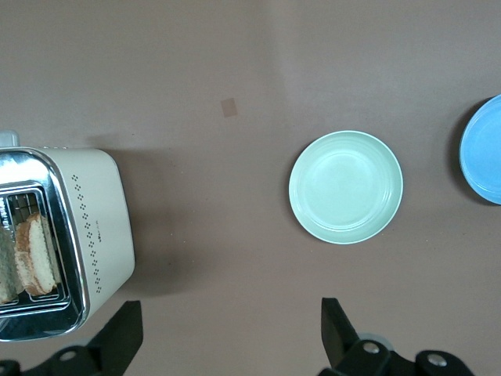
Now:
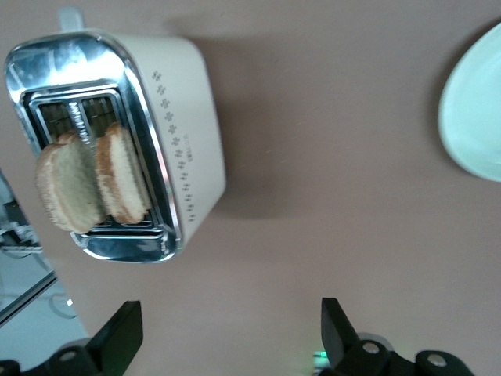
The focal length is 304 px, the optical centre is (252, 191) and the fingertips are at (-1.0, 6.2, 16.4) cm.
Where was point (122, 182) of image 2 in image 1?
[36, 257]
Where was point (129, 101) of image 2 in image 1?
[50, 196]
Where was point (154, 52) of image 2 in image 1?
[75, 160]
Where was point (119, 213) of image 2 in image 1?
[30, 284]
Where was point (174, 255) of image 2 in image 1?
[79, 326]
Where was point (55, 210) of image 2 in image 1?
out of view
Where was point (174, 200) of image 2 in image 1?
[82, 274]
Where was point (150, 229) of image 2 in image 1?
[58, 301]
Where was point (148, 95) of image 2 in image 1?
[66, 192]
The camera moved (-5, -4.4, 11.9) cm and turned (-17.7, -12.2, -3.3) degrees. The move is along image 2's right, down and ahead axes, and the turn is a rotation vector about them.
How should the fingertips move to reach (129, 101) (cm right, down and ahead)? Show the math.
In image 1: (50, 196)
Lens distortion: small
Corrected for the turn = (50, 196) rotated by (17.7, 12.2, 3.3) degrees = (129, 95)
Disparity in y = 95 - 101 = -6 px, too small to triangulate
Estimated depth ≈ 27.4 cm
Right of the camera = (x - centre x) × depth / focal length = (129 - 252) × 27.4 / 304 = -11.1 cm
Down from the camera = (y - centre y) × depth / focal length = (101 - 191) × 27.4 / 304 = -8.1 cm
Offset = (right, down, depth) - fingertips = (-11.1, -8.1, 27.4) - (-1.0, 6.2, 16.4) = (-10.1, -14.3, 11.0) cm
Between the fingers? no
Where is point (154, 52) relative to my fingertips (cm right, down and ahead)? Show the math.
In image 1: (75, 160)
Lens distortion: small
Corrected for the turn = (75, 160) rotated by (17.7, 12.2, 3.3) degrees = (147, 58)
Disparity in x = 147 - 154 = -7 px, too small to triangulate
Estimated depth ≈ 30.4 cm
Right of the camera = (x - centre x) × depth / focal length = (154 - 252) × 30.4 / 304 = -9.8 cm
Down from the camera = (y - centre y) × depth / focal length = (52 - 191) × 30.4 / 304 = -13.9 cm
Offset = (right, down, depth) - fingertips = (-9.8, -13.9, 30.4) - (-1.0, 6.2, 16.4) = (-8.8, -20.1, 14.0) cm
Between the fingers? no
